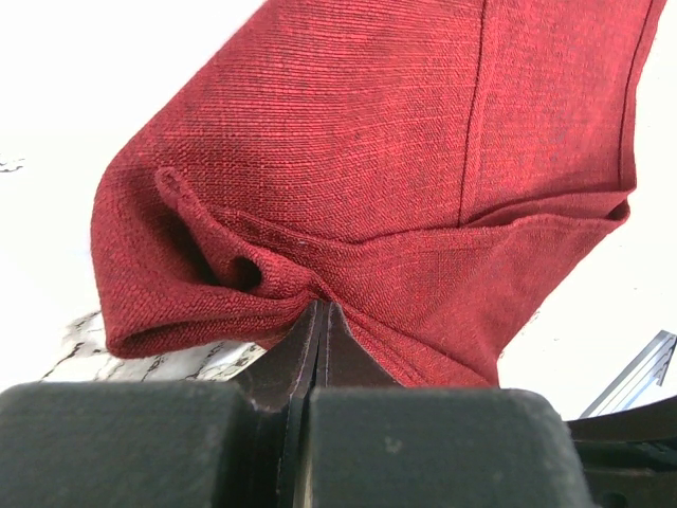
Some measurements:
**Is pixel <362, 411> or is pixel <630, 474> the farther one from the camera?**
My answer is pixel <630, 474>.

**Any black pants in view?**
no

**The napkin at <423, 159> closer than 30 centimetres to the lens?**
yes

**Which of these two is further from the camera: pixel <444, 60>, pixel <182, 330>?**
Pixel <444, 60>.

